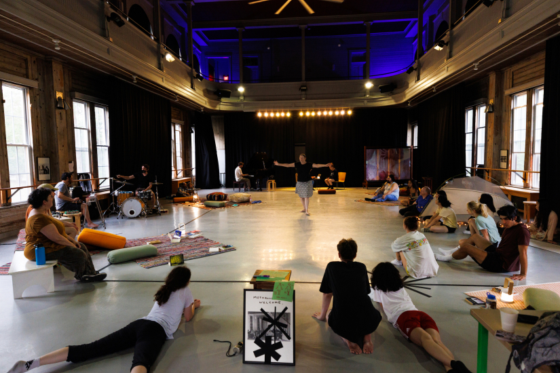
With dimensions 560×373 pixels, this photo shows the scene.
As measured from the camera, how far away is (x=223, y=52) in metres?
18.6

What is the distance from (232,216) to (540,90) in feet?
25.9

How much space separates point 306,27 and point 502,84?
936cm

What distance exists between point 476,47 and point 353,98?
26.5ft

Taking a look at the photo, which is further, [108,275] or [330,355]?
[108,275]

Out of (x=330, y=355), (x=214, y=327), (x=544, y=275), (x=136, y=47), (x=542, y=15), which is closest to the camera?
(x=330, y=355)

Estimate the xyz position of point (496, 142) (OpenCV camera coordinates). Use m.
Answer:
(5.86, -1.20, 9.69)

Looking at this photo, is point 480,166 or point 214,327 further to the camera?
point 480,166

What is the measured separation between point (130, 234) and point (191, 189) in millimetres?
6829

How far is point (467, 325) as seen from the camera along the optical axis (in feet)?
10.2

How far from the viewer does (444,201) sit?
23.4 feet

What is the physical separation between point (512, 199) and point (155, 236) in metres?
8.47

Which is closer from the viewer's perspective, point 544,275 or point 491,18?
point 544,275

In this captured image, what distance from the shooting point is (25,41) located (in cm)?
700

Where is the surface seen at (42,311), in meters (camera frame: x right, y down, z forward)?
(-2.37, 1.25, 3.52)

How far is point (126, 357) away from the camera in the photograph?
2.68 meters

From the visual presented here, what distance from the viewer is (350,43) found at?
60.6 feet

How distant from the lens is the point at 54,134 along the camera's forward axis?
26.9ft

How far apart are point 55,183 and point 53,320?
5.98 meters

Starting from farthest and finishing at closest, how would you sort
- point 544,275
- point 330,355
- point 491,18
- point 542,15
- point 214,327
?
1. point 491,18
2. point 542,15
3. point 544,275
4. point 214,327
5. point 330,355

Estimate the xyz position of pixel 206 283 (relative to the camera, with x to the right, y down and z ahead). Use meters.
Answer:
(-0.87, 1.16, 4.21)

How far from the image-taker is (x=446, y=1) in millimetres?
12379

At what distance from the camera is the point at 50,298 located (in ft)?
12.8
